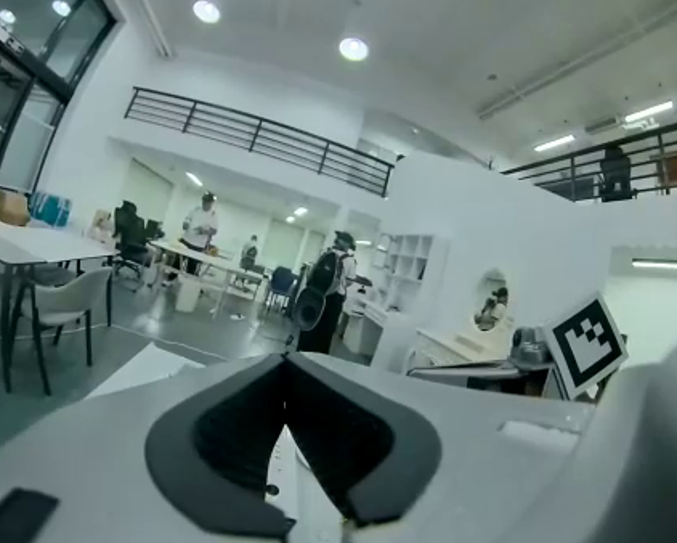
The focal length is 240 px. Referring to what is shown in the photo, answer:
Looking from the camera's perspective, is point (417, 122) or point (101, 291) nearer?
point (101, 291)

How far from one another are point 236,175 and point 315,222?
1878 millimetres

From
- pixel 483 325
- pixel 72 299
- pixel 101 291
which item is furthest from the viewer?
pixel 483 325

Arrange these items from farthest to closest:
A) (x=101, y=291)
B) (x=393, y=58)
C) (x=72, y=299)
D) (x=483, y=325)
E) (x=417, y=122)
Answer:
(x=417, y=122), (x=393, y=58), (x=483, y=325), (x=101, y=291), (x=72, y=299)

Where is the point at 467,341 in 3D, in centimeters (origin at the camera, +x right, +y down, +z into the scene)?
(121.2, 66.6, 224.7)

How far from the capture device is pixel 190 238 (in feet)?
9.51

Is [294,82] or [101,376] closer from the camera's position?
[101,376]

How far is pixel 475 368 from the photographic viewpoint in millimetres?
207

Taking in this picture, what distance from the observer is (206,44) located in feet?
10.26

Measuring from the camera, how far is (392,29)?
9.661ft

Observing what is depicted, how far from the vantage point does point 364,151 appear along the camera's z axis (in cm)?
467.9

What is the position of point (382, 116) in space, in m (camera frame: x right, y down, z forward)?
(1.074, -3.249, 4.627)

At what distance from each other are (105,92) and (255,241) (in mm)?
4253

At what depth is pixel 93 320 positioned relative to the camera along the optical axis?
58.97 inches

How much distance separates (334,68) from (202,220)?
385.3 centimetres

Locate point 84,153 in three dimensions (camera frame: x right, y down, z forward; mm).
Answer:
(-4317, -1918, 2428)

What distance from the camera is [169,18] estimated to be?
7.886ft

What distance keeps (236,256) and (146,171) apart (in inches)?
113.86

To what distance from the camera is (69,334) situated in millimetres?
1184

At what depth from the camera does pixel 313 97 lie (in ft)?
13.52

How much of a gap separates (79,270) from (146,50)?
5.08 m

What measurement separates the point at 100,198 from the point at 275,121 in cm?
386.2

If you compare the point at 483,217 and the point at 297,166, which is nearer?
the point at 483,217
